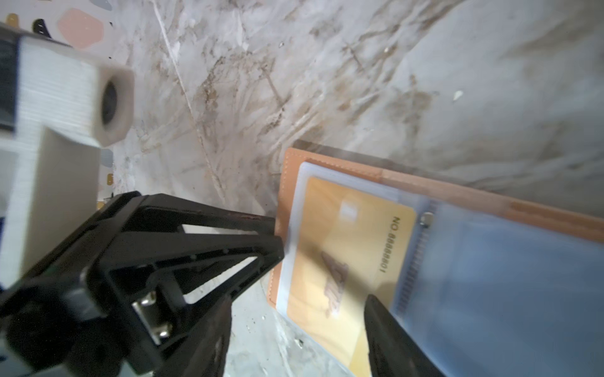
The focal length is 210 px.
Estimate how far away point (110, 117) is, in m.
0.090
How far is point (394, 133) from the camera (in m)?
0.097
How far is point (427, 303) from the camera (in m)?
0.085
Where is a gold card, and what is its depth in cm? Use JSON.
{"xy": [355, 228], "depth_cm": 10.1}
